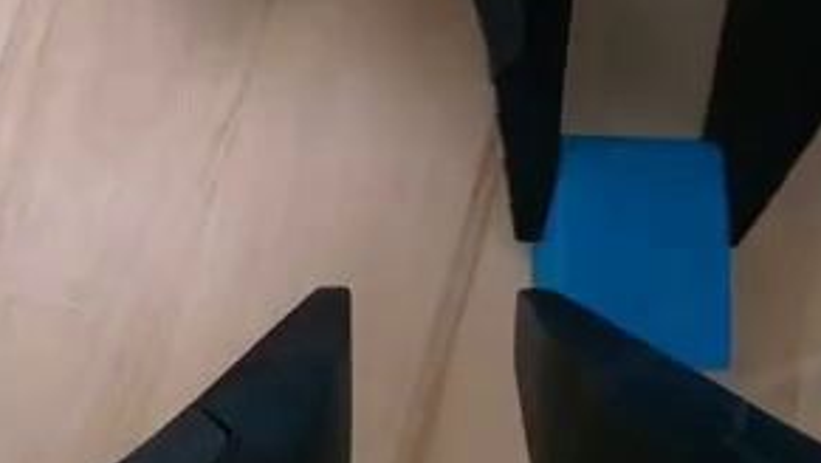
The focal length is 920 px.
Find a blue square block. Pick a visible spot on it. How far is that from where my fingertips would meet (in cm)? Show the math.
Where the fingertips would meet: at (424, 339), depth ≈ 11.0 cm
Blue square block: at (630, 255), depth ≈ 15.4 cm
Forward = object depth − fingertip depth = 15.4 − 11.0 = 4.4 cm
Right of the fingertips ≈ 3.9 cm
Down from the fingertips ≈ -0.6 cm
Total distance = √(forward² + right² + down²) = √(4.4² + 3.9² + (-0.6)²) = 5.9 cm
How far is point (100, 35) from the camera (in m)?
0.176
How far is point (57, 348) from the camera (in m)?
0.169
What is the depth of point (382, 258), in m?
0.172
